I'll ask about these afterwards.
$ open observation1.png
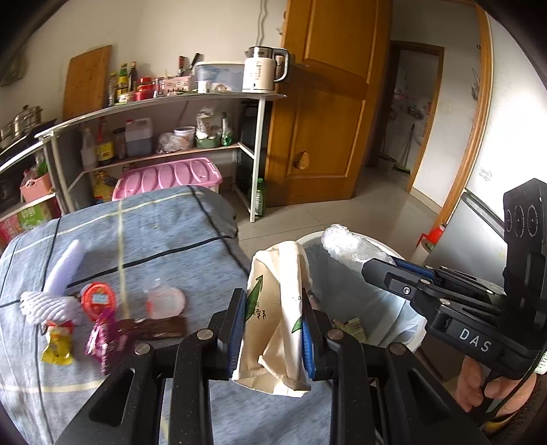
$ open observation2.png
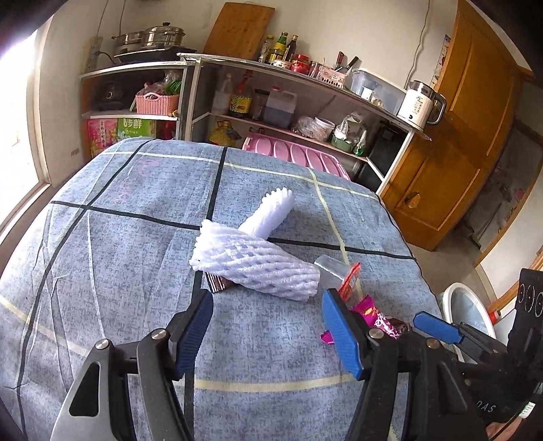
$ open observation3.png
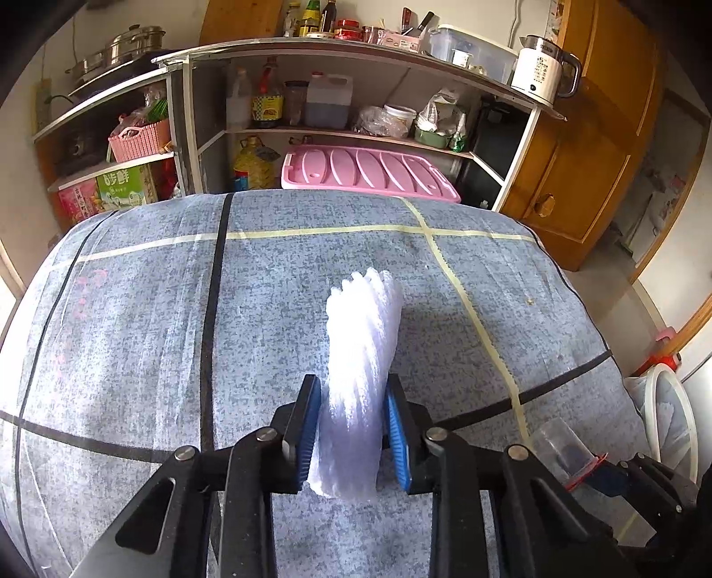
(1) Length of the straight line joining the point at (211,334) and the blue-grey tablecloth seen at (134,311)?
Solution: roughly 6.5 centimetres
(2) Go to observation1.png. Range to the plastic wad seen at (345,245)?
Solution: roughly 16.9 centimetres
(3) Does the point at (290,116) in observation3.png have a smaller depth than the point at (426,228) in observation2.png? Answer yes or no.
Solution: yes
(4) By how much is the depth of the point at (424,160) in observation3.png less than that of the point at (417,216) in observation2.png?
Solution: 24.8 centimetres
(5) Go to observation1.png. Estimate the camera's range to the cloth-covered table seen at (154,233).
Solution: roughly 30.3 centimetres
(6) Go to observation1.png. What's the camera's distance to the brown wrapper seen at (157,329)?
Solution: roughly 18.0 centimetres
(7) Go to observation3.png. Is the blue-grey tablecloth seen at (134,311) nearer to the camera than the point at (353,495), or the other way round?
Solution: the point at (353,495)
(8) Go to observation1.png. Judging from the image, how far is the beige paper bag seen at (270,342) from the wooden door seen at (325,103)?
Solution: roughly 131.8 centimetres
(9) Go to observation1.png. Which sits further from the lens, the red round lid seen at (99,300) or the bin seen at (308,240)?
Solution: the bin
